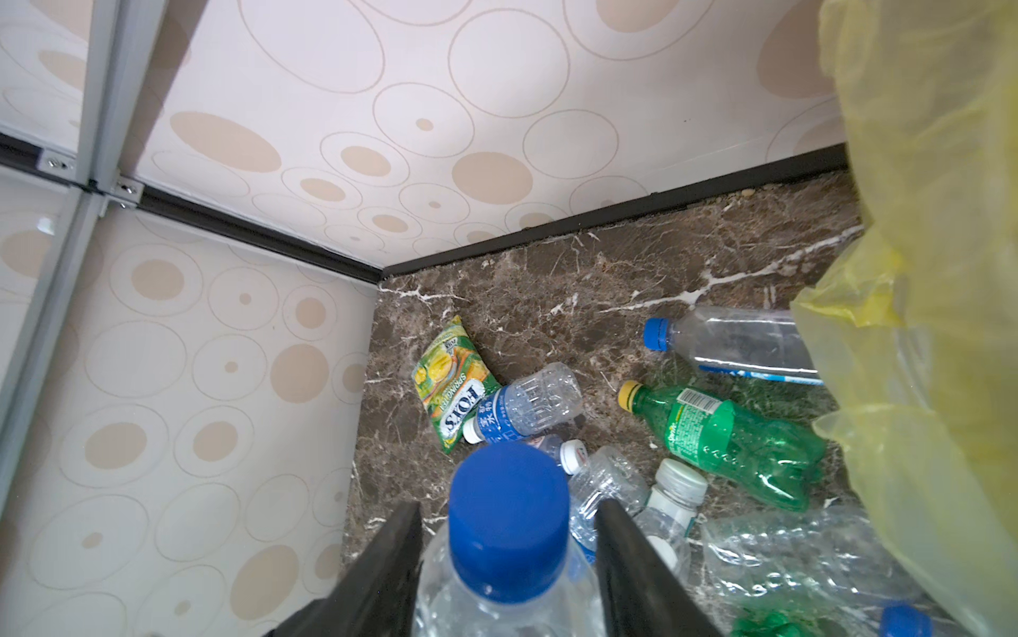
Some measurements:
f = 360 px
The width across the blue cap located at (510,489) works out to 0.03 meters.
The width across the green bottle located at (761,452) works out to 0.06 meters.
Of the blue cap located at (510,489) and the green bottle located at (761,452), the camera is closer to the blue cap.
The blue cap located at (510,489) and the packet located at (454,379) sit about 0.46 meters from each other.
